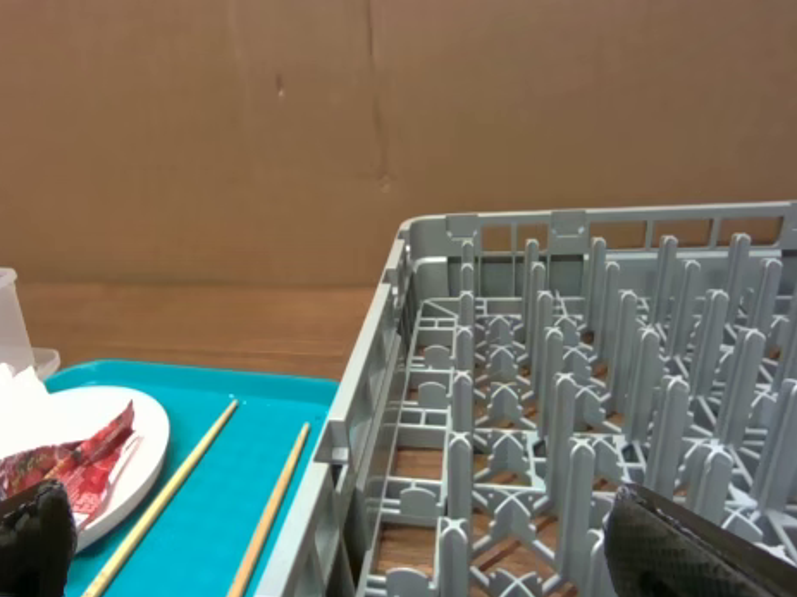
Placing a thin print of this photo face down on a lightbox and looking down through the paper, which side would the teal tray at <172, 584> appear on: left or right? Return JSON. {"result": "right"}
If I pad the canvas so the teal tray at <172, 584> ends up centred, which side needs no padding, right or left? Return JSON. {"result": "right"}
